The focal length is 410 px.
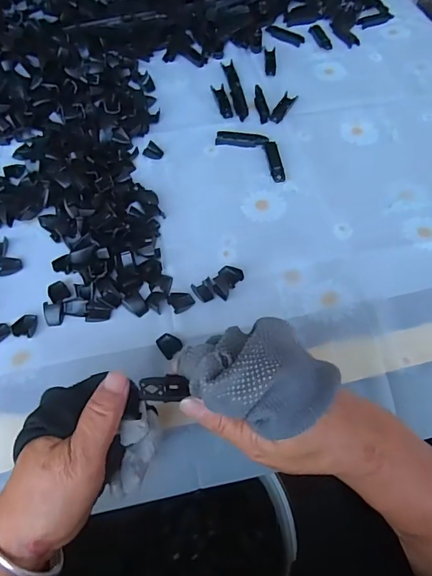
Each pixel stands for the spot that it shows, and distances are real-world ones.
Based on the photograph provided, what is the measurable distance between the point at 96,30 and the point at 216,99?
218 millimetres

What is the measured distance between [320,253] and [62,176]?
0.970 ft

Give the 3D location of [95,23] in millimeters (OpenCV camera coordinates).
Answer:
(-177, -390, 610)

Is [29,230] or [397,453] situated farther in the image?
[29,230]

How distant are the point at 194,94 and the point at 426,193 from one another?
1.063ft

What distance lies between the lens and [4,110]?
20.45 inches

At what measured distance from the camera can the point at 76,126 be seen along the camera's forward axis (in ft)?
1.65

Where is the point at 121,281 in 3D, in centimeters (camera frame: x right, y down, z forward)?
(-9.4, -0.7, 40.9)

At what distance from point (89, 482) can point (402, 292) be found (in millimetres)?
312

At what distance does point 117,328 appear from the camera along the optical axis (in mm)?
392

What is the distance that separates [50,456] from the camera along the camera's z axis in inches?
9.22

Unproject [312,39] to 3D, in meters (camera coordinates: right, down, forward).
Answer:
(0.146, -0.374, 0.623)

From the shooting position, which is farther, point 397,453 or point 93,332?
point 93,332

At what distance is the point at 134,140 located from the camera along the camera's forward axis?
51.4 centimetres

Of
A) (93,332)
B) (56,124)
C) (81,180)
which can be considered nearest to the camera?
(93,332)

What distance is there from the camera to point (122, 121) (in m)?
0.52

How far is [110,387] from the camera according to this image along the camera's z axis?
25.8 cm

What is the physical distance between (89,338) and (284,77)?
1.451 feet

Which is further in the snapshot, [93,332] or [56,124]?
[56,124]

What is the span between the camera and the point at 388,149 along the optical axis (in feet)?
1.65

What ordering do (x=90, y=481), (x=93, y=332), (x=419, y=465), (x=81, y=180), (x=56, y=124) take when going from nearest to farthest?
(x=90, y=481) → (x=419, y=465) → (x=93, y=332) → (x=81, y=180) → (x=56, y=124)

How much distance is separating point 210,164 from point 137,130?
0.10 m

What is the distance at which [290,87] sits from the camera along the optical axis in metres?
0.56
